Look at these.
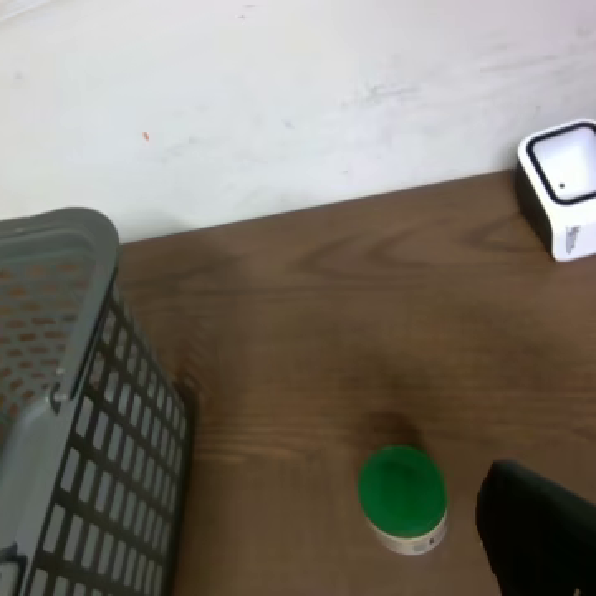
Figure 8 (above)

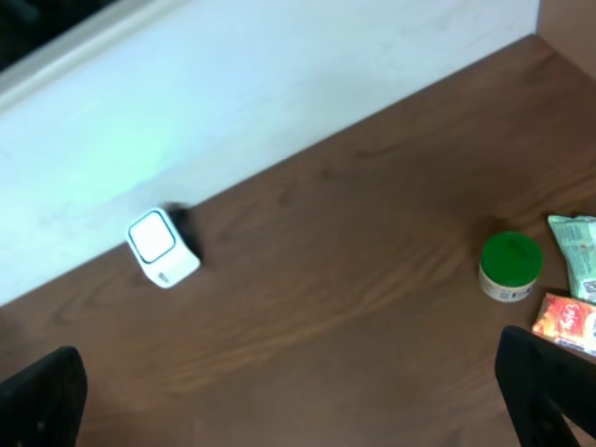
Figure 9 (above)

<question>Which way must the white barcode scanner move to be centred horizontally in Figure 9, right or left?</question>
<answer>right</answer>
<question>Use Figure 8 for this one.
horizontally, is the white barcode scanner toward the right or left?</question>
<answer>right</answer>
